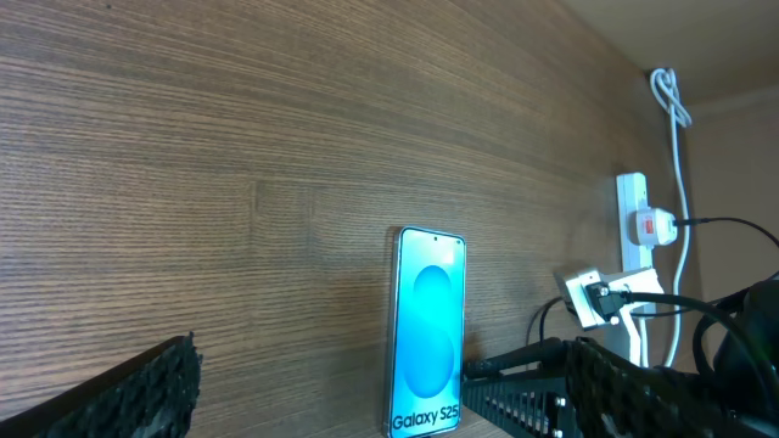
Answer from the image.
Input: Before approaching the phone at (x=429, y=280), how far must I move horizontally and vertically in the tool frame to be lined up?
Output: Go 2.9 cm right and 9.6 cm down.
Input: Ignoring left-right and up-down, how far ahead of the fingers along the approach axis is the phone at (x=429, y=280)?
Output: Estimated 17.1 cm.
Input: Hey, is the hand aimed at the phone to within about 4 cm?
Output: No.
